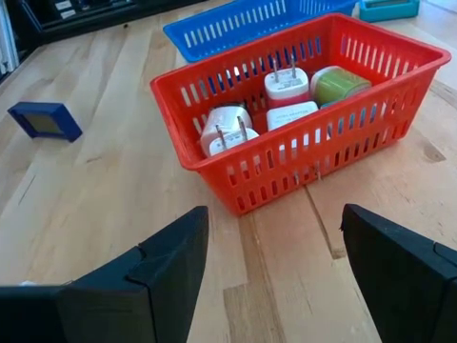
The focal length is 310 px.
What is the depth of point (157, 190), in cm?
22.2
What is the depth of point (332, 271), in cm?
15.1
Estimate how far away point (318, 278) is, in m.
0.150
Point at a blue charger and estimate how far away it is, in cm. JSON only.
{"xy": [43, 118], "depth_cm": 28.5}
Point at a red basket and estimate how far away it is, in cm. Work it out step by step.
Pixel: (250, 174)
Endpoints: (177, 154), (443, 49)
Apparent span = √((443 − 177)² + (154 − 49)²) = 286 px
Physical span ≈ 15.3 cm
Depth = focal length × physical span ÷ apparent span = 310 × 15.3 ÷ 286 = 16.6 cm
